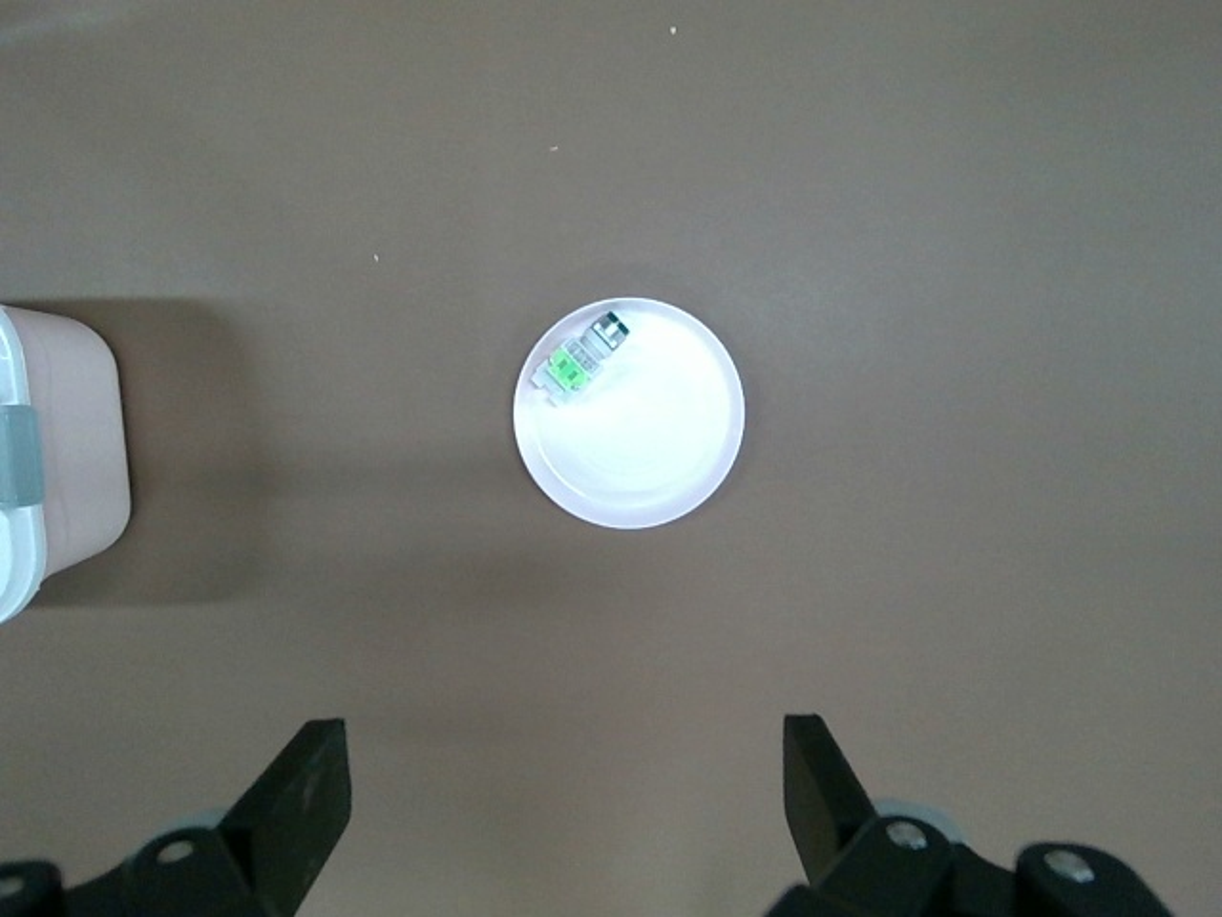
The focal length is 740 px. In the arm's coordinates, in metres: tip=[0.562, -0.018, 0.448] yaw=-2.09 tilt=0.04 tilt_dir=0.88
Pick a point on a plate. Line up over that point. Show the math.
Plate: at (642, 447)
Spot straight below the gripper: (617, 474)
Offset right in the picture ≈ 0.020 m
Offset up in the picture ≈ 0.022 m
Picture right, in the arm's axes = (cos(yaw), sin(yaw)) = (cos(-2.09), sin(-2.09)) = (-0.496, -0.868)
Picture up, in the arm's axes = (-sin(yaw), cos(yaw)) = (0.868, -0.496)
Move = offset right · picture right + offset up · picture up = 0.020 · (-0.496, -0.868) + 0.022 · (0.868, -0.496) = (0.009, -0.028) m
Target = tip + move = (0.562, -0.018) + (0.009, -0.028) = (0.571, -0.046) m
Length of the move = √(0.009² + (-0.028)²) = 0.029 m
Already lined up (within 0.02 m)? 0.029 ≥ 0.02, so no
